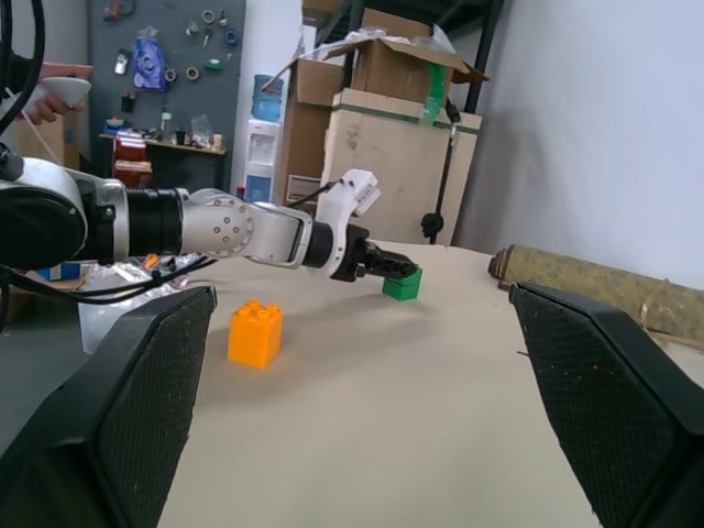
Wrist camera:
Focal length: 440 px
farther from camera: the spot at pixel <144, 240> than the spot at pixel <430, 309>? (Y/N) N
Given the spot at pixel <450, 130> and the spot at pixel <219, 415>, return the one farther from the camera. The spot at pixel <450, 130> is the farther one.
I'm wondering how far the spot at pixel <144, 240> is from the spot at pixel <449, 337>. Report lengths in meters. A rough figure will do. ~0.30 meters
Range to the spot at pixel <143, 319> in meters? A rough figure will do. 0.08 meters or so.
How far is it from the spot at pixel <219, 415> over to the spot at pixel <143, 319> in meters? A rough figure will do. About 0.22 meters.
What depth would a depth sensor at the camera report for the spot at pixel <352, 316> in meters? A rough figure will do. Roughly 0.45 meters.
